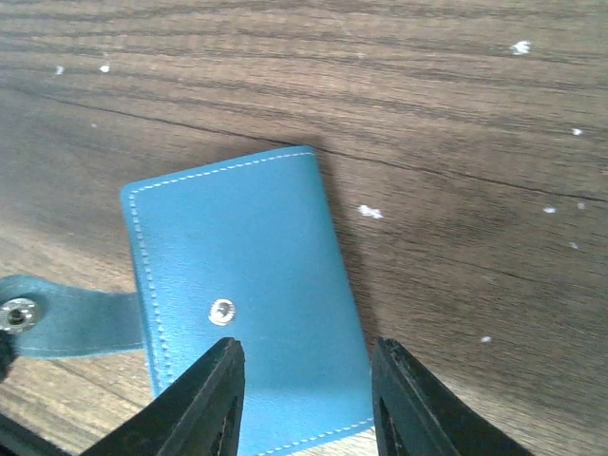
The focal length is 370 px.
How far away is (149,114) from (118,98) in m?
0.023

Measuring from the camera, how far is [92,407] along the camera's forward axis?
0.188m

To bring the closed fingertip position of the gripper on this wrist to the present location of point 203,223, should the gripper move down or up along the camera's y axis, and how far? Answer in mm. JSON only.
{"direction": "up", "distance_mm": 36}

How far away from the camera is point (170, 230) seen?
129 millimetres

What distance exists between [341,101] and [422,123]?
0.034 m

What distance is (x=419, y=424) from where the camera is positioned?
64 millimetres

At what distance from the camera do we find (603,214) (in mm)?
120

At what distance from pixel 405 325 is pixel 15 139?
0.775 ft

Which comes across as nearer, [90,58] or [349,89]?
[349,89]

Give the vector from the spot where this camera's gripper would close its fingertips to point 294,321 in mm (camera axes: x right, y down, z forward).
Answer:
(-4, -2, 33)

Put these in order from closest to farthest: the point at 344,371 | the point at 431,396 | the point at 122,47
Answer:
the point at 431,396 < the point at 344,371 < the point at 122,47

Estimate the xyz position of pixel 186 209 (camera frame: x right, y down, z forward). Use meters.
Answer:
(-0.041, -0.007, 0.131)

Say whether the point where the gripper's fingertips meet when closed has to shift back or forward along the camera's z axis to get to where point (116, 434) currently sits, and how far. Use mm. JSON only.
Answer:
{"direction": "back", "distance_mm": 42}

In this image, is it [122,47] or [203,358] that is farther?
[122,47]

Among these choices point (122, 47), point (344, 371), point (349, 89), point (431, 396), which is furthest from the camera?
point (122, 47)

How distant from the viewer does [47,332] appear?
0.103 metres

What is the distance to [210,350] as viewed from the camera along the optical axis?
0.083 meters

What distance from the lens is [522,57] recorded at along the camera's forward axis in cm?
13.0

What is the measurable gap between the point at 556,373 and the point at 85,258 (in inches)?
8.41

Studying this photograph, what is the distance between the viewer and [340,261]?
0.450 feet

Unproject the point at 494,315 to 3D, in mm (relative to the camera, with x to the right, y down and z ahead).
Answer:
(68, 31, 130)

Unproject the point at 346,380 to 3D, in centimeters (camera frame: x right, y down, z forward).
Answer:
(1.5, 5.3, 12.8)

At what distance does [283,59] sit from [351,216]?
0.075 m

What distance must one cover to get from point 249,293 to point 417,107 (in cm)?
9.3

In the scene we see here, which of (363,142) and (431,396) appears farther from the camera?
(363,142)

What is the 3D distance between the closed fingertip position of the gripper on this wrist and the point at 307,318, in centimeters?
3.3

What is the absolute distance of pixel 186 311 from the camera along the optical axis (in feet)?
0.412
